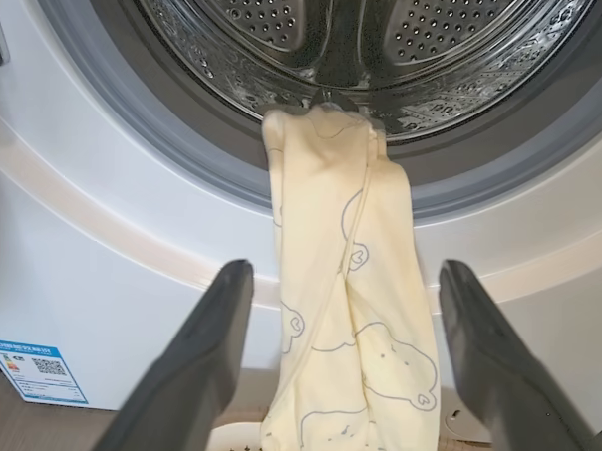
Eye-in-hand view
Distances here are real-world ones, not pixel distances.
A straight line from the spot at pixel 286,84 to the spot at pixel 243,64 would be 3 cm long.
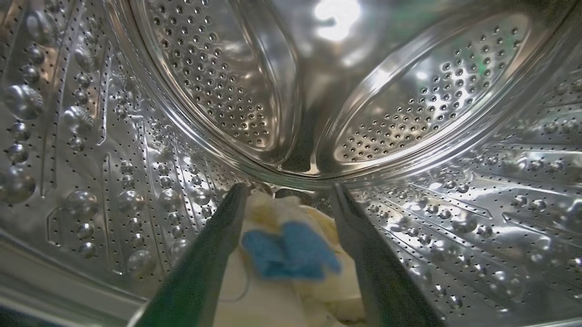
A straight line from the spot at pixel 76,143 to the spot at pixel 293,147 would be 23 cm long.
